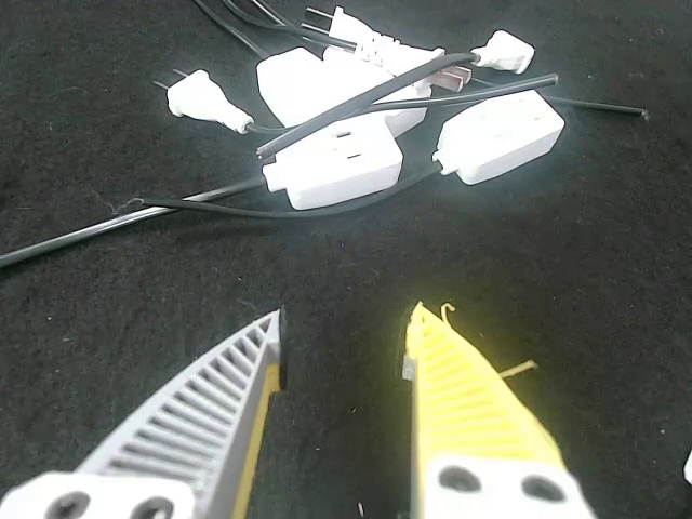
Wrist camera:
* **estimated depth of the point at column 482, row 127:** 21.4 centimeters.
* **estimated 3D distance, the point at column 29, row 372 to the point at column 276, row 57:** 16.6 centimeters.
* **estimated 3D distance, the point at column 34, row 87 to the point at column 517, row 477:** 25.9 centimeters.
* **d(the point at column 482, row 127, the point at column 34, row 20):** 23.8 centimeters.
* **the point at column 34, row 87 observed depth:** 23.5 centimeters.
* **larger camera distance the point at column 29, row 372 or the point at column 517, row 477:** The point at column 29, row 372.
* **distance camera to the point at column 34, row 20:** 26.0 centimeters.
